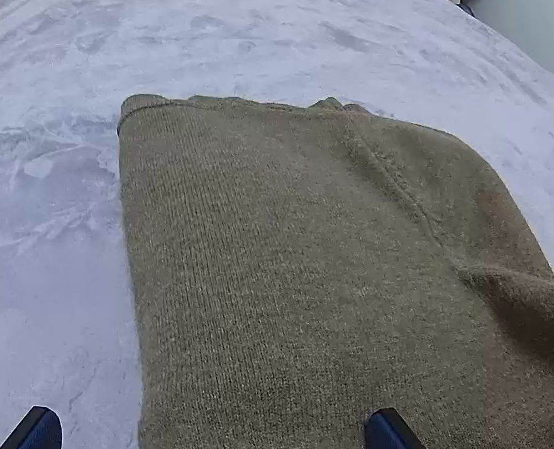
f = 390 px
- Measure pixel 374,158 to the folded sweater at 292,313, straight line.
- 4.3 inches
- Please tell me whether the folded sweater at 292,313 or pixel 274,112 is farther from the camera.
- Pixel 274,112
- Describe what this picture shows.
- A brownish knitted garment lies folded on a pale, purplish-grey surface, with two dark gripper tips at the bottom edge of the view.
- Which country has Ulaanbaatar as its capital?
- Ulaanbaatar is the capital of Mongolia.
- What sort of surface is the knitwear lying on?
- A pale, purplish-grey surface with mottled markings
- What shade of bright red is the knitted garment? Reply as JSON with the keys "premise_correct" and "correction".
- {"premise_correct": false, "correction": "The knitted garment is not bright red; it is a brownish olive colour."}
